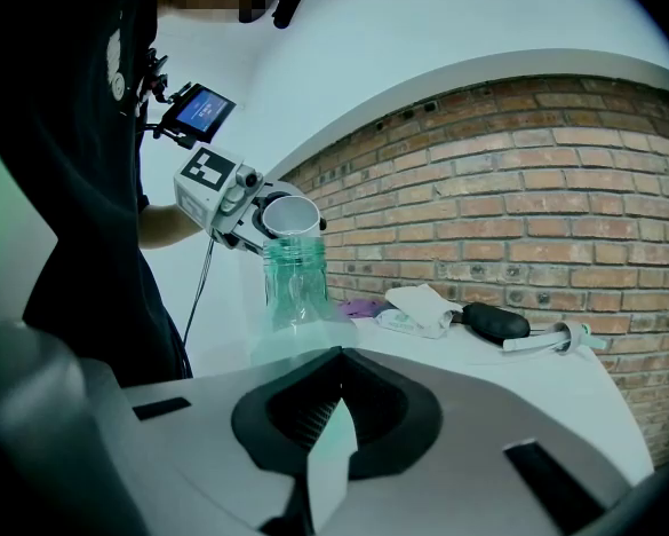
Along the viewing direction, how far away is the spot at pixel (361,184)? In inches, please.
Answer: 24.2
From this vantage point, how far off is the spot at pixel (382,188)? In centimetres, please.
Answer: 55.6
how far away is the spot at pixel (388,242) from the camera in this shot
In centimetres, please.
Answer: 56.7
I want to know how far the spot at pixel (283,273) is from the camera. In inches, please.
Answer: 5.7
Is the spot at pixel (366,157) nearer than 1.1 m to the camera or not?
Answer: Yes
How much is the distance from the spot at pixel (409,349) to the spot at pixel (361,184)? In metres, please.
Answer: 0.574
